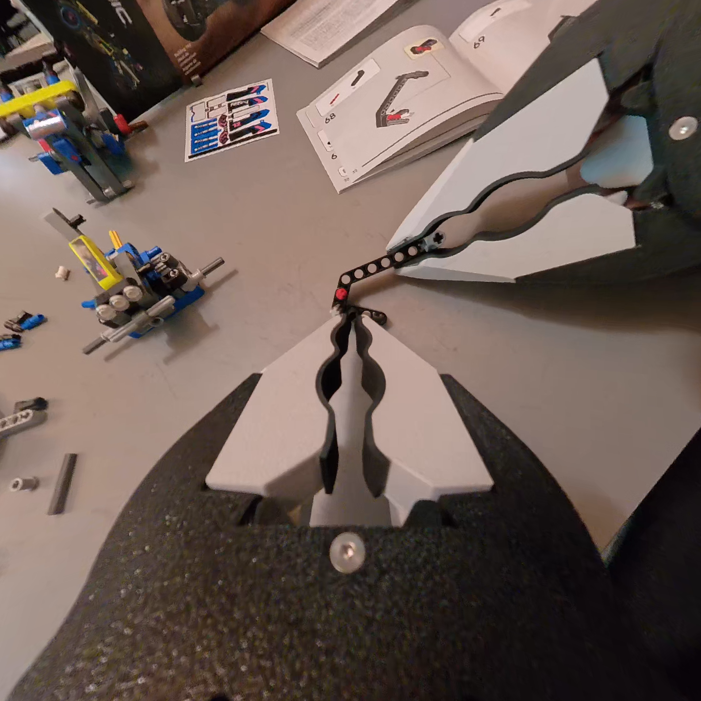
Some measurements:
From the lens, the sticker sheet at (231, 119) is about 261 mm away.
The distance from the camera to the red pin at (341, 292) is 161 mm.
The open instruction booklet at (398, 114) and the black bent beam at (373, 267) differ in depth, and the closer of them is the black bent beam.
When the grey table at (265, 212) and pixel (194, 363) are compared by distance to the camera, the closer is pixel (194, 363).
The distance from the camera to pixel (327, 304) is 182 mm.
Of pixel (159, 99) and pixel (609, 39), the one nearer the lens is pixel (609, 39).
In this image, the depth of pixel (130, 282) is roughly 153 mm.
